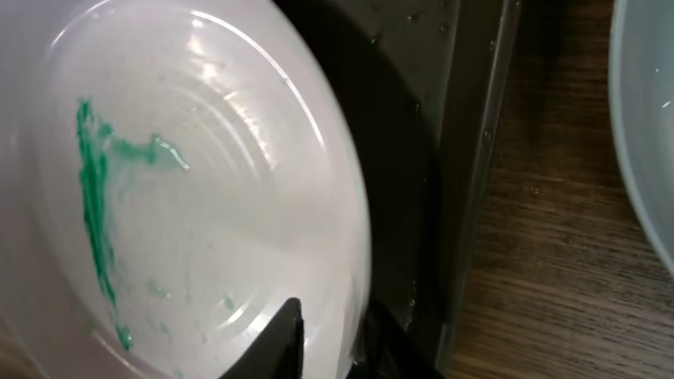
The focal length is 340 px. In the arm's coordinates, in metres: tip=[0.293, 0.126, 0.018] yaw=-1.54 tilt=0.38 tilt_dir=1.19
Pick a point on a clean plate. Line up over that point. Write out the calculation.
Clean plate: pixel (648, 125)
Where the gripper would land: (350, 285)
Error right in the picture ≈ 0.071 m
Error up in the picture ≈ 0.053 m
Picture right, in the arm's axes = (cos(yaw), sin(yaw)) = (cos(-1.54), sin(-1.54)) = (0.031, -1.000)
Picture up, in the arm's axes = (-sin(yaw), cos(yaw)) = (1.000, 0.031)
Move = error right * picture right + error up * picture up = 0.071 * (0.031, -1.000) + 0.053 * (1.000, 0.031) = (0.055, -0.069) m
Target = tip + move = (0.293, 0.126) + (0.055, -0.069) = (0.348, 0.057) m
Length of the move = sqrt(0.055^2 + (-0.069)^2) = 0.088 m
Lined up already (within 0.02 m)? 0.088 >= 0.02, so no
